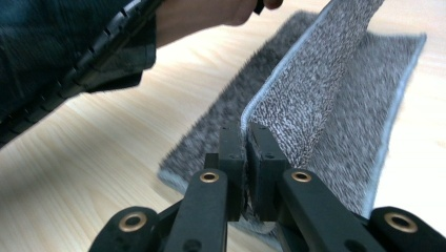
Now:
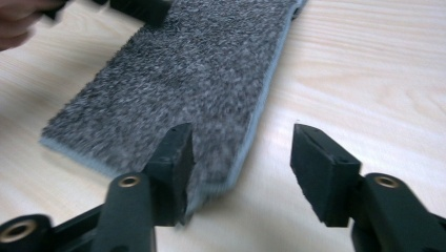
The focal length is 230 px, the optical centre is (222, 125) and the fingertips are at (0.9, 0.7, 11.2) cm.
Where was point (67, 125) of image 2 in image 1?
[188, 160]
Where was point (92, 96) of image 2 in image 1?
[209, 130]
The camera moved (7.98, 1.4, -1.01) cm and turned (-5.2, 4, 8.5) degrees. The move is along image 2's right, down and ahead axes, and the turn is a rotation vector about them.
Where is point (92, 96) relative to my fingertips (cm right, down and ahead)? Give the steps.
Match in image 1: (209, 130)
Lens distortion: small
Without the rotation = (209, 130) rotated by (5.2, -4, -8.5) degrees = (192, 112)
Parallax in x = 192 - 92 = 100 px
Pixels from centre = 192 - 222 = -30 px
Depth = (focal length · move right - pixels from centre · move ahead) / parallax = (230 · 7.98 - (-30) · (-1.01)) / 100 = (1835.4 - 30.3) / 100 = 1805.1 / 100 = 18.1 cm
Right of the camera ≈ -10.4 cm
Down from the camera ≈ -2.4 cm
Offset = (right, down, depth) - fingertips = (-10.4, -2.4, 18.1) - (0.9, 0.7, 11.2) = (-11.3, -3.1, 6.9) cm
Between the fingers? no
